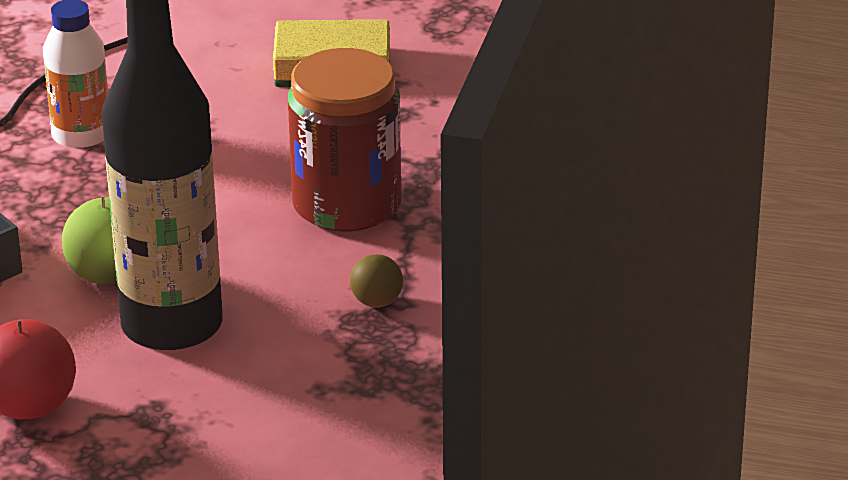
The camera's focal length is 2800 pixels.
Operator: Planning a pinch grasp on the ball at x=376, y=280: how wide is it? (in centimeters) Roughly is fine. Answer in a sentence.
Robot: Width-wise, the ball at x=376, y=280 comes in at 4 cm.
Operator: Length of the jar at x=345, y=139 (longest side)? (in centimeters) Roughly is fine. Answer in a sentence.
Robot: The actual length of the jar at x=345, y=139 is close to 14 cm.
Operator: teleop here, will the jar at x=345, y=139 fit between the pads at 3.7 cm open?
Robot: no
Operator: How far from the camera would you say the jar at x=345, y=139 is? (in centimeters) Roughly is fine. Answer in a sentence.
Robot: The camera's distance to the jar at x=345, y=139 comes out to 212 cm.
